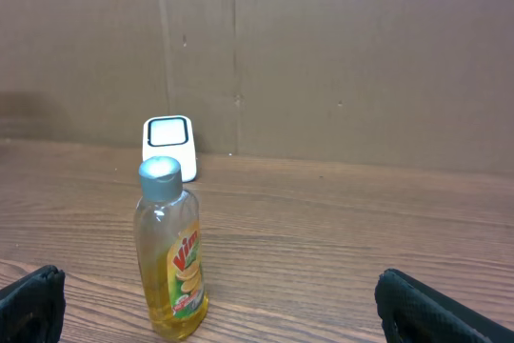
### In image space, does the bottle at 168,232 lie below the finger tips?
No.

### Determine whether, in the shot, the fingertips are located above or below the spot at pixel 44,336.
The fingertips appear above the spot at pixel 44,336 in the shot.

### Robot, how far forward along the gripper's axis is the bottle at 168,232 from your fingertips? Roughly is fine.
The bottle at 168,232: 0.12 meters.

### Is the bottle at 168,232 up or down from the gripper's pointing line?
Go down.

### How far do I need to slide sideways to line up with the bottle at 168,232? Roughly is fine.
About 0.05 meters left, I think.

